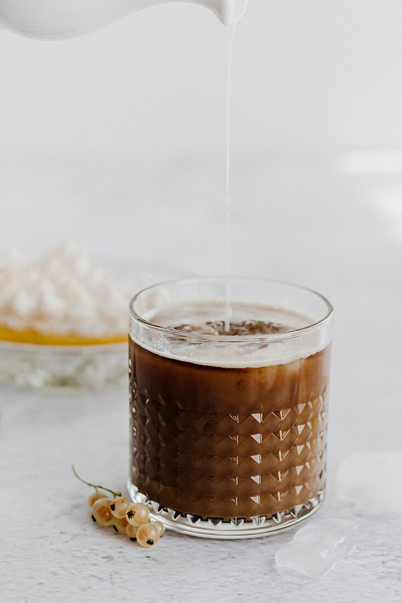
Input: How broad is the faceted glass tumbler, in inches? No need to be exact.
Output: 3 inches
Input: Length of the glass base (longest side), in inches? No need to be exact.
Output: 3 inches
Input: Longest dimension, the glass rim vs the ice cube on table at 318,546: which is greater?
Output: the glass rim
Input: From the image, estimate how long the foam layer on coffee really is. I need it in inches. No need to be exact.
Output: 3 inches
